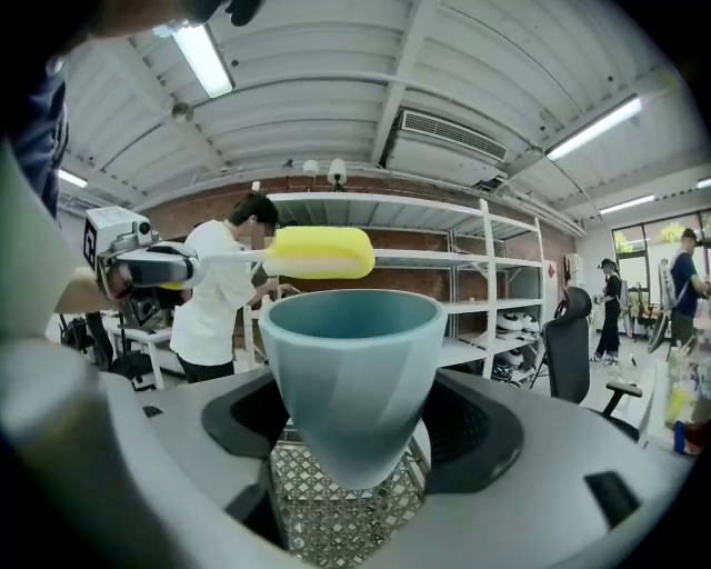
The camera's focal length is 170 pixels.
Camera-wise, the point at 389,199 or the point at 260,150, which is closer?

point at 389,199

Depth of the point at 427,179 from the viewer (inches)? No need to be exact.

68

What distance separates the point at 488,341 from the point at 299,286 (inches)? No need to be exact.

74

